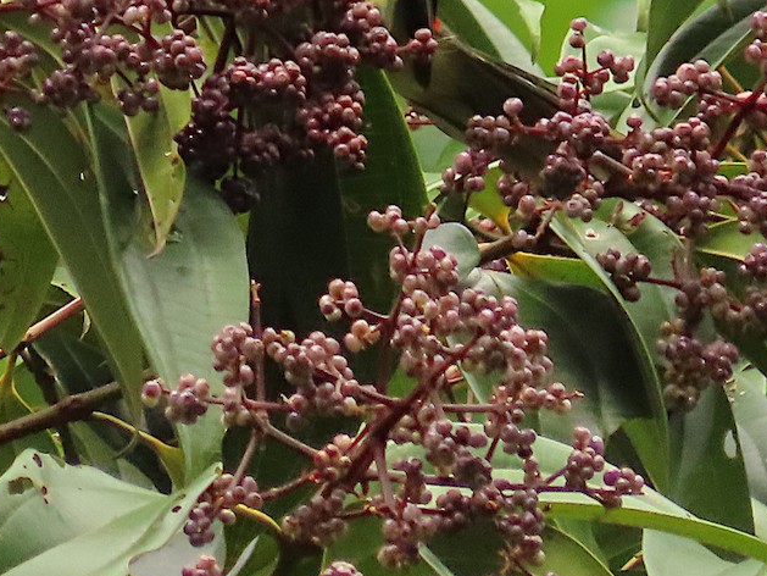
* **the berry cluster at pixel (409, 421) aperture needed:** 0.091 m
* **lens-to-green leaf at pixel (77, 227) distance:** 0.876 m
* **object length the berry cluster at pixel (409, 421):** 0.132 m
